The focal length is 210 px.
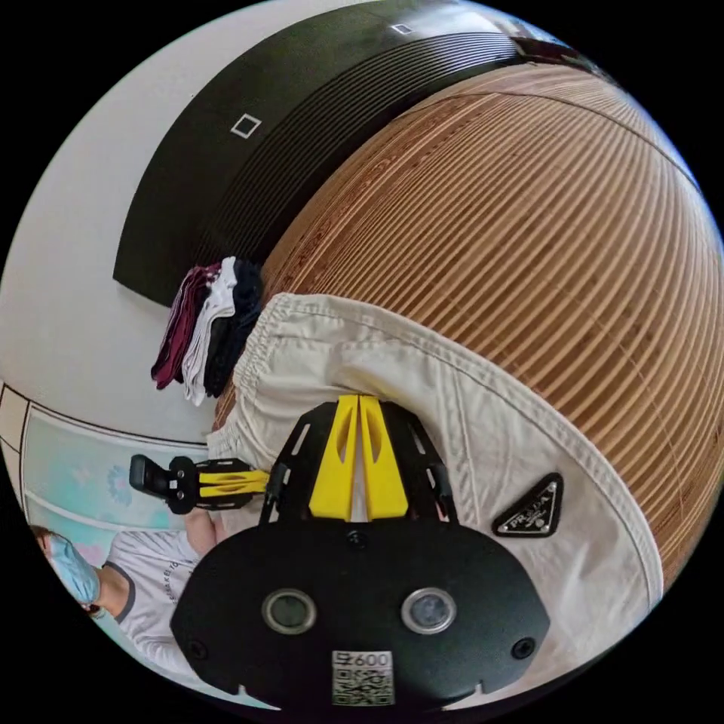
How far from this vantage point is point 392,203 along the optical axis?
24.2 centimetres

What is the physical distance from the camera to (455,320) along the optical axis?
15.2cm

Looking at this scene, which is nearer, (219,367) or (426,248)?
(426,248)

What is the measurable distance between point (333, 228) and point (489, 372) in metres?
0.365

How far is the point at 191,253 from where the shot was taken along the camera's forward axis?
580mm

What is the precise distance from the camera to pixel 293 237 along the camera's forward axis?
51.3cm

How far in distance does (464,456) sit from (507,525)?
2.16 inches

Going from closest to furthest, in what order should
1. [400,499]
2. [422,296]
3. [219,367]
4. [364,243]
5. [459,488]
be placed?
1. [400,499]
2. [459,488]
3. [422,296]
4. [364,243]
5. [219,367]

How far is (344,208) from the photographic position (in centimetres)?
33.8

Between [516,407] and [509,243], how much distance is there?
131 mm

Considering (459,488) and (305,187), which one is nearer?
(459,488)

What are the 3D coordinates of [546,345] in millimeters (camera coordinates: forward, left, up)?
(105, -120, 17)

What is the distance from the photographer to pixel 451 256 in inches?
6.45

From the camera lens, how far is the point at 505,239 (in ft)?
0.435

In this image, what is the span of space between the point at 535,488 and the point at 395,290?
0.645 feet

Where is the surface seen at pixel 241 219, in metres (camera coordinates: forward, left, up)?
(0.567, 0.422, 0.537)

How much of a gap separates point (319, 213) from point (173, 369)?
1.725ft

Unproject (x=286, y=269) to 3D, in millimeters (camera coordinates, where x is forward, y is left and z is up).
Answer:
(452, 177, 240)

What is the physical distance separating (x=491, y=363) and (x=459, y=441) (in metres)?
0.054

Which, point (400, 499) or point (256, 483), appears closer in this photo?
point (400, 499)

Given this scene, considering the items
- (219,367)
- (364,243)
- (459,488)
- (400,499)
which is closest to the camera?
(400,499)

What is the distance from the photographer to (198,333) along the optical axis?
0.398 meters

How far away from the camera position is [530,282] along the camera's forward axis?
0.117 meters
